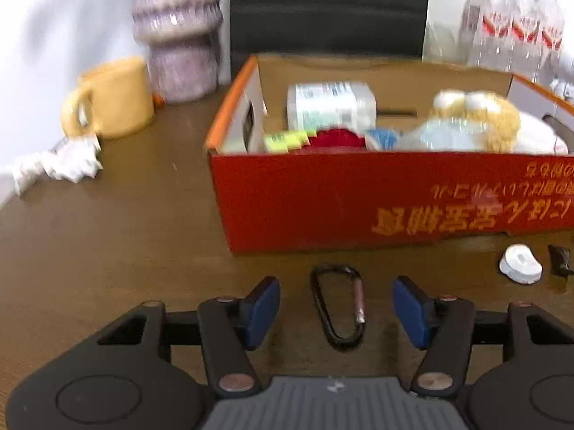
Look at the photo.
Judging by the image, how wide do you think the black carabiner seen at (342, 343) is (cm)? Looks like 2.5 cm.
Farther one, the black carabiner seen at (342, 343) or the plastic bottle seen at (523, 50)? Farther: the plastic bottle
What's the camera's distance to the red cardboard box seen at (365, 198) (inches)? Maybe 7.1 in.
